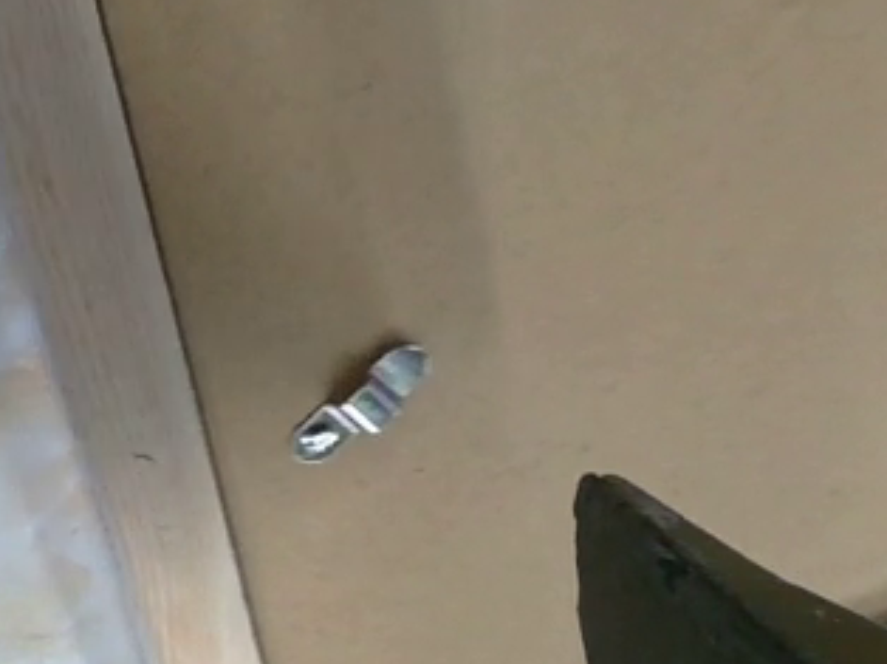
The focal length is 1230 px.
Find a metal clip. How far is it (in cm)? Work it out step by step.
Position in the image: (360, 408)
Opposite edges: (301, 458), (427, 354)
Size in the image = √((427 − 301)² + (458 − 354)²) = 163 px
True size ≈ 2.5 cm
Distance = focal length × true size ÷ size in the image = 1230 × 2.5 ÷ 163 = 18.9 cm
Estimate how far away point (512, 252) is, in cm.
17.8
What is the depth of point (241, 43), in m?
0.150
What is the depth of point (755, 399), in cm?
20.9
